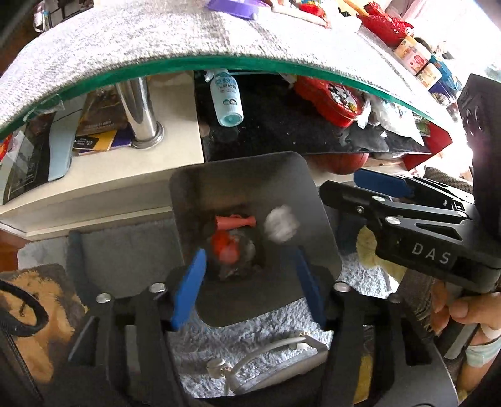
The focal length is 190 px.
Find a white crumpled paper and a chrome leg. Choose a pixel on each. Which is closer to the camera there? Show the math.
White crumpled paper: pixel (280, 224), depth ≈ 23.2 cm
Chrome leg: pixel (141, 115), depth ≈ 18.5 cm
Depths: 18.5 < 23.2
Closer to the camera: chrome leg
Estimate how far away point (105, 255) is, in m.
0.341
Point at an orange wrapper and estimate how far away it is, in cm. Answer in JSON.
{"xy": [225, 247], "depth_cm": 20.9}
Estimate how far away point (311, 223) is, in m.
0.242
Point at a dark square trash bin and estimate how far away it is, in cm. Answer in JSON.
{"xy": [187, 200], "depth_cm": 21.4}
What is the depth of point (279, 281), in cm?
20.9
